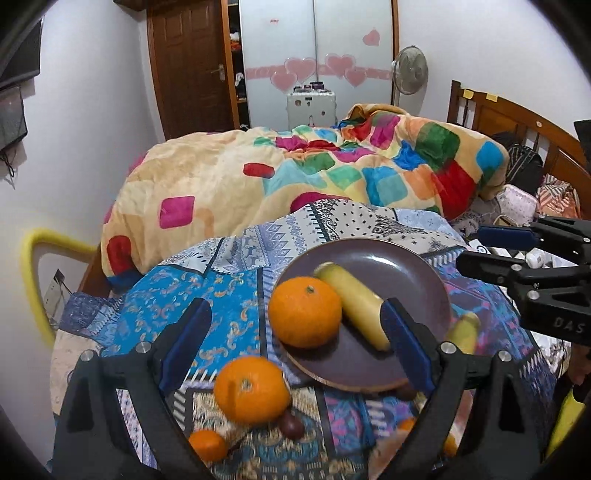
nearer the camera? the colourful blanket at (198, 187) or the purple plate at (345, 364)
purple plate
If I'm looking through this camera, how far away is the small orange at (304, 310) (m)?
0.170
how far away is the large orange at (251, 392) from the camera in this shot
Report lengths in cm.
13.4
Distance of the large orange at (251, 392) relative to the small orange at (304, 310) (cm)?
7.7
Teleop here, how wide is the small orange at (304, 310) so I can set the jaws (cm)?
6.3
